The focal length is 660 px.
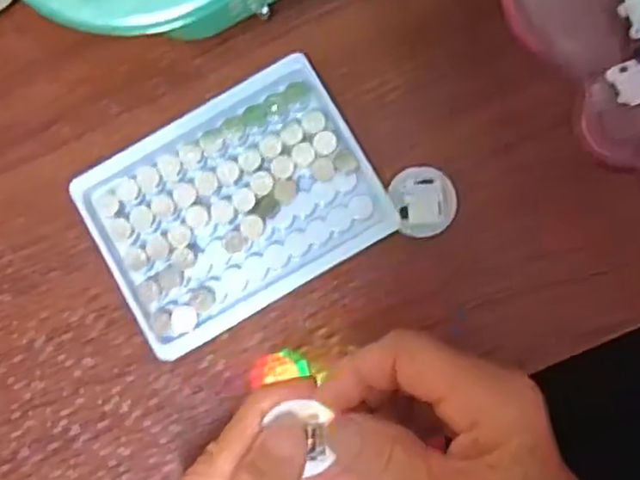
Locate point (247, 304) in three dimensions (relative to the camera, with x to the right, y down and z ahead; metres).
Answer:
(-0.034, 0.031, 0.310)

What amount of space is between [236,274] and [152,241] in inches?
1.69

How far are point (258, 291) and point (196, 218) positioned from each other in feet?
0.148

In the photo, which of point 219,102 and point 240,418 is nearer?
point 240,418

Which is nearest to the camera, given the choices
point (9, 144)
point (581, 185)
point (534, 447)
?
point (534, 447)

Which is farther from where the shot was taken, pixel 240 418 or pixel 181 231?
pixel 181 231

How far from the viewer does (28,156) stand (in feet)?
1.113

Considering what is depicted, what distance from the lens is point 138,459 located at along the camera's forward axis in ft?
1.041

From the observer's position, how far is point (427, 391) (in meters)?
0.232

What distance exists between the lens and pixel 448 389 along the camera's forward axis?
22.7 centimetres

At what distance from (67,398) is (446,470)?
0.628 ft

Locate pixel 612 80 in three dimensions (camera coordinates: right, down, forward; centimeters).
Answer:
(13.6, -7.4, 30.5)

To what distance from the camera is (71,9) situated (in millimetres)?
234

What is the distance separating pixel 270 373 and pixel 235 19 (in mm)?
170

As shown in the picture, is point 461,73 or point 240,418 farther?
point 461,73

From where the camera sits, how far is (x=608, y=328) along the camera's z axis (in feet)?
1.013

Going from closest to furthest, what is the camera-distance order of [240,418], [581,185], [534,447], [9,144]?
[534,447] → [240,418] → [581,185] → [9,144]

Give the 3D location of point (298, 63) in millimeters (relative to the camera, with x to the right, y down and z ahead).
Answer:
(-10, -84, 312)

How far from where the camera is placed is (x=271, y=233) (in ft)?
1.020

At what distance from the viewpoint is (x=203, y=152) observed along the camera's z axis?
0.313m

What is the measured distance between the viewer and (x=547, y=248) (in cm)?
31.4

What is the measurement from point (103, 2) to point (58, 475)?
22.2 cm

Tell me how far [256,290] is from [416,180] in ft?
0.301
